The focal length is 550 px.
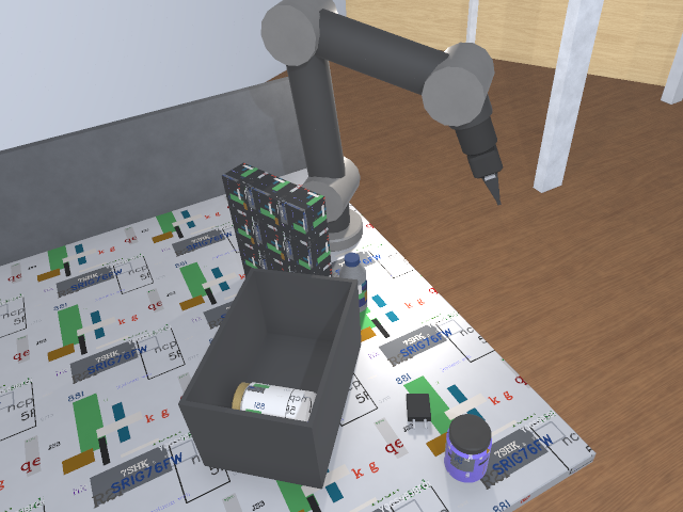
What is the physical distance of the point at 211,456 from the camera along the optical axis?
0.87 m

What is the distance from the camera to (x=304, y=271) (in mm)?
1047

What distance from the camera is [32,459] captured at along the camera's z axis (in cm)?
92.8

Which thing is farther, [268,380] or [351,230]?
[351,230]

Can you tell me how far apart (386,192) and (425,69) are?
1799 mm

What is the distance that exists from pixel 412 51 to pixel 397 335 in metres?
0.53

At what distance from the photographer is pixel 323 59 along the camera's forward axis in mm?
1060

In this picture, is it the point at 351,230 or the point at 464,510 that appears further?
the point at 351,230

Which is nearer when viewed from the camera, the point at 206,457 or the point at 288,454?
the point at 288,454

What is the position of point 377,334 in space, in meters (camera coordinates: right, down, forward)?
(0.071, 0.156, 1.093)

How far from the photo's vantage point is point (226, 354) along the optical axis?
36.33 inches

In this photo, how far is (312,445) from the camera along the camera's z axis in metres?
0.78

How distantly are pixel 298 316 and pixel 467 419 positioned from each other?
379mm

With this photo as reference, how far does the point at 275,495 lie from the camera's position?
853 millimetres

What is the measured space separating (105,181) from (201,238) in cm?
26.6

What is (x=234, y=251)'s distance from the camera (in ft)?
4.34

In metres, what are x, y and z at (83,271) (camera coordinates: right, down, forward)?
(-0.609, 0.037, 1.301)

